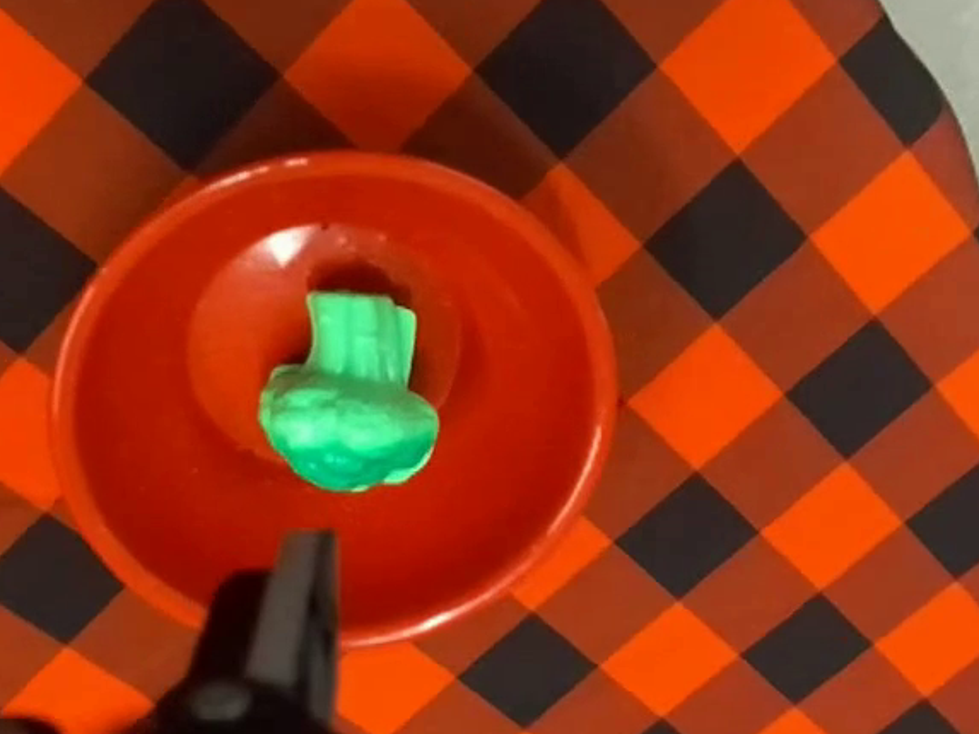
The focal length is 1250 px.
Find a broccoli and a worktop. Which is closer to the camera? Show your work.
Broccoli: pixel (351, 408), depth ≈ 36.6 cm
Worktop: pixel (829, 227), depth ≈ 41.2 cm
Depths: 36.6 < 41.2
Answer: broccoli
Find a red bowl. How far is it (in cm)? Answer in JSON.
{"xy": [516, 415], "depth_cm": 40.2}
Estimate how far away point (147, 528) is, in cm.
38.1
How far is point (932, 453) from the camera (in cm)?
45.9
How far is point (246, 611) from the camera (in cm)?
13.9
